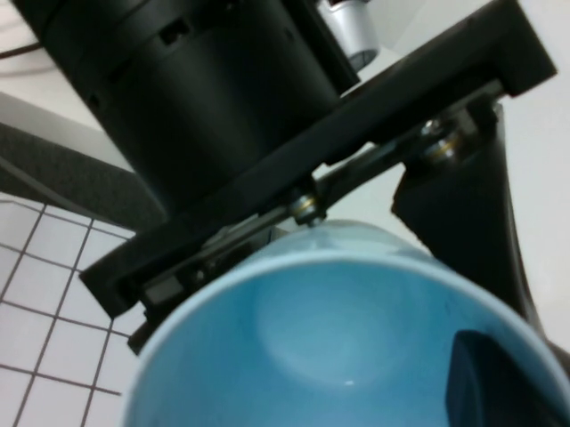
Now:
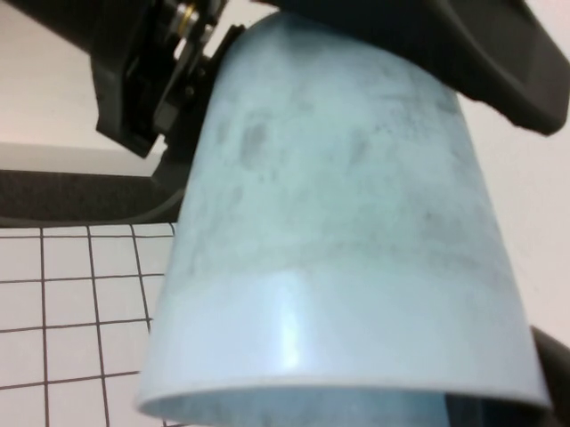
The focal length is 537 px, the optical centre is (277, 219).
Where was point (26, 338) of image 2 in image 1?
[91, 346]
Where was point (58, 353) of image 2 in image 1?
[115, 372]
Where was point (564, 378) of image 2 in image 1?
on the gripper
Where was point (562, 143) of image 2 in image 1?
out of view
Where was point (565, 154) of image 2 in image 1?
out of view
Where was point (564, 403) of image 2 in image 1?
on the gripper
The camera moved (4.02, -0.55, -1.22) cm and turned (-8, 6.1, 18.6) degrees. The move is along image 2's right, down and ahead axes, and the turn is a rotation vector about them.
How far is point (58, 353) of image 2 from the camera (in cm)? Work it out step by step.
In image 1: (115, 372)
Lens distortion: small
With the camera's turn undone = (115, 372) rotated by (8, -6.1, -18.6) degrees = (105, 351)
Parallax in x = 105 - 58 = 47 px
Pixels from centre = 105 - 277 = -172 px
Depth = (focal length * move right - pixels from centre * move ahead) / parallax = (537 * 4.02 - (-172) * (-1.22)) / 47 = (2158.74 - 209.84) / 47 = 1948.9 / 47 = 41.5 cm
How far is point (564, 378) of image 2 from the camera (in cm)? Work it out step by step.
In image 1: it moves with the camera, so can't triangulate
Depth by eye: about 9.1 cm
